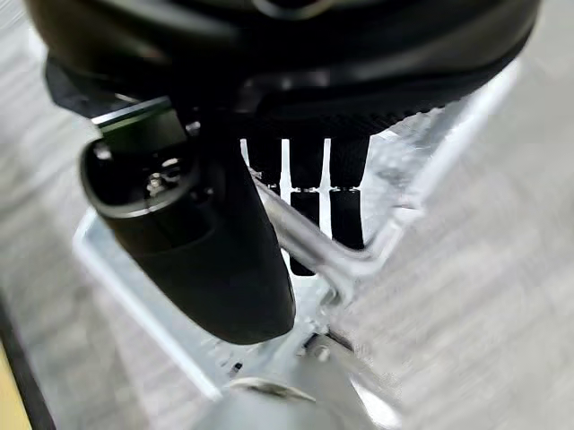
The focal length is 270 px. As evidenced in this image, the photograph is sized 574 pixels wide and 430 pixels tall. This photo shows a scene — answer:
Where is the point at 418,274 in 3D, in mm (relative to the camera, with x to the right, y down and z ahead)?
(294, 113, 604)

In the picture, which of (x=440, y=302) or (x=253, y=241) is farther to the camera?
(x=440, y=302)

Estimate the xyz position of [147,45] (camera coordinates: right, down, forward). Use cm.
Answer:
(-2.2, -2.9, 4.4)

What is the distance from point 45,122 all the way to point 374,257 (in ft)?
3.68

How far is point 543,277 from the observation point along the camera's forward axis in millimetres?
565

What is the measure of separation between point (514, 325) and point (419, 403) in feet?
0.84

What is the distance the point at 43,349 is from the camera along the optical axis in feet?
2.31

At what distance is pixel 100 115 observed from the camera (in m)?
0.05

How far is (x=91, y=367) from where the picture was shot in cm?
67.9

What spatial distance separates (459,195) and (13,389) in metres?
1.07

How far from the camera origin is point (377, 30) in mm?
45

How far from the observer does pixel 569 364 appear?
53.4 cm

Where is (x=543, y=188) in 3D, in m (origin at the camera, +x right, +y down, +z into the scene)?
(0.564, -0.077, 0.593)

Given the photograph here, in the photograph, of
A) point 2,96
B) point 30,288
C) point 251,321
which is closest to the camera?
point 251,321

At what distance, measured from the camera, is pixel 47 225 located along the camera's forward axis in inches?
30.41

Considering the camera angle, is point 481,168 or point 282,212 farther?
point 481,168

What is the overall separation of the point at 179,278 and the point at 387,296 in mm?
619

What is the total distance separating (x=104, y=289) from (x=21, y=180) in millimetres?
455

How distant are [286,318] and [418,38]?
0.08m

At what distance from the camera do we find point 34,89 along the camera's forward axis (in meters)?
0.88

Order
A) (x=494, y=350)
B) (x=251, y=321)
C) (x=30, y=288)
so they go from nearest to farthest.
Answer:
(x=251, y=321) → (x=494, y=350) → (x=30, y=288)

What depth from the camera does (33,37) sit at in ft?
3.03

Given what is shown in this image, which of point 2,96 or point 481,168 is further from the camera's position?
point 2,96
